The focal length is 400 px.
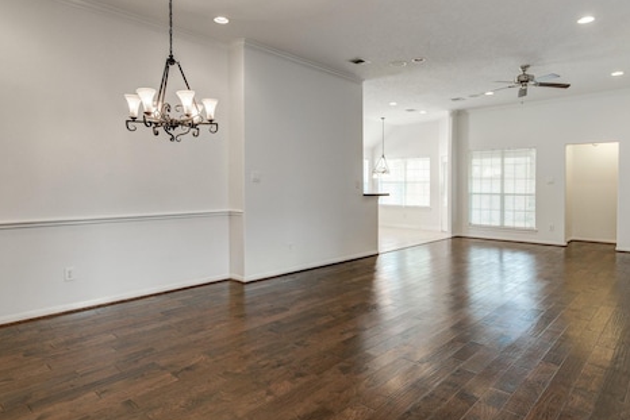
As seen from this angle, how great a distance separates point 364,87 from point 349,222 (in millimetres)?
2494

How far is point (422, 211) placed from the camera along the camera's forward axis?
10.9 m

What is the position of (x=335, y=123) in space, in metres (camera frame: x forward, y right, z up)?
(6.19, 0.34, 1.37)

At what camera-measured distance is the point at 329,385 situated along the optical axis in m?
2.53

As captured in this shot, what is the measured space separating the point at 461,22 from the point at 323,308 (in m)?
3.39

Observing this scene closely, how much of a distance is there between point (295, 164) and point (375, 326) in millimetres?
2818

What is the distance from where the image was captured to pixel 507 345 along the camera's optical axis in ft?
9.95

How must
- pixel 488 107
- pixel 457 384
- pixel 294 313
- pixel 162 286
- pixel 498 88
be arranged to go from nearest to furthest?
pixel 457 384, pixel 294 313, pixel 162 286, pixel 498 88, pixel 488 107

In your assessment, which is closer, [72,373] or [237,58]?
[72,373]

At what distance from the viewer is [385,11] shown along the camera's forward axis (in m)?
3.93

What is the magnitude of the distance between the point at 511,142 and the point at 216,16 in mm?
6857

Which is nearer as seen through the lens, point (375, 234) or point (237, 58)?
point (237, 58)

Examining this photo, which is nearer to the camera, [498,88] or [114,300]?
[114,300]

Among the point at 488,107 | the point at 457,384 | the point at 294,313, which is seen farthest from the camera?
the point at 488,107

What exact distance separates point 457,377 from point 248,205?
130 inches

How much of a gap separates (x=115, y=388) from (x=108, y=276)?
1.98 m

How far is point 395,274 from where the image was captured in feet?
18.0

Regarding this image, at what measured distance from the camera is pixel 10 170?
146 inches

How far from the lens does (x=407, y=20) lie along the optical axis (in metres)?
4.14

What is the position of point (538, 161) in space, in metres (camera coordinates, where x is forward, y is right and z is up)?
(8.03, 4.75, 1.03)

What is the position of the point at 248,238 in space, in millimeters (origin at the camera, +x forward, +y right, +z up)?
(5130, -832, -352)

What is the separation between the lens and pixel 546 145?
7893mm

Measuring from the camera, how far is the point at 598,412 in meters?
2.13
